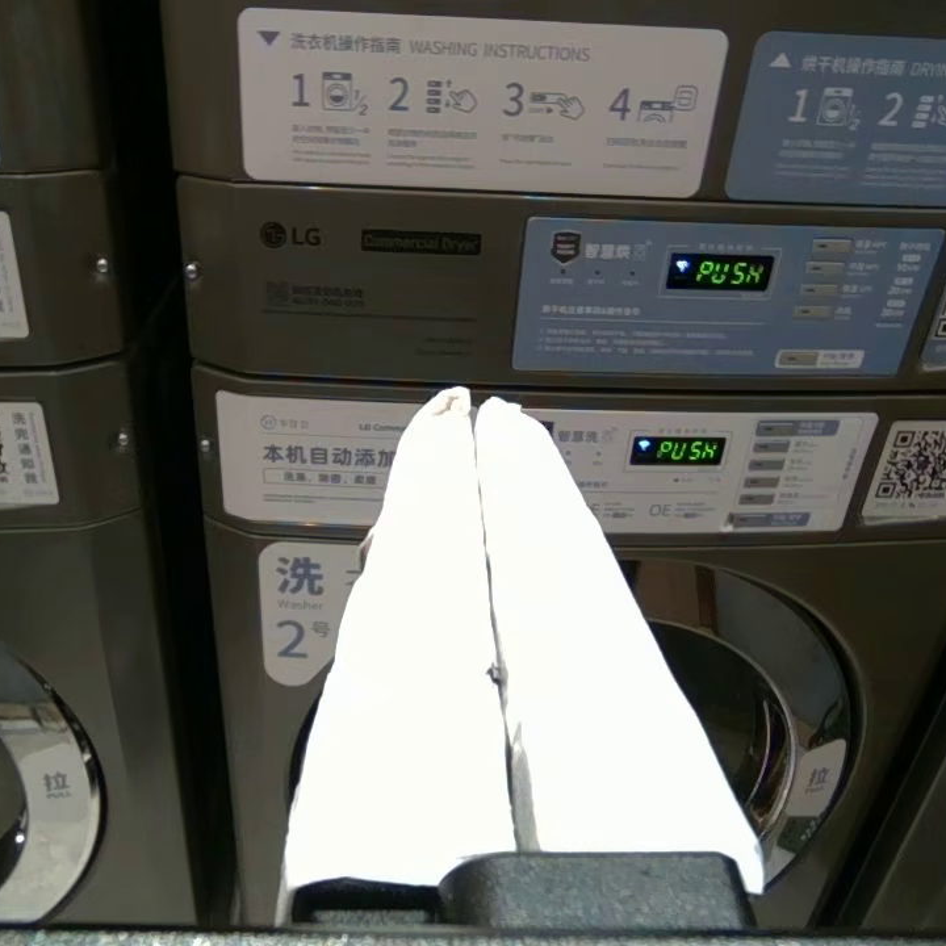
How much distance separates the camera from the control panels?
a: 0.267 m
b: 0.574 m
Answer: b: 0.574 m
Let's figure out how wide the control panels is.
a: 0.105 m
b: 0.058 m
Answer: a: 0.105 m
Need to know how long the control panels is before moving on.
a: 0.280 m
b: 0.157 m
Answer: a: 0.280 m
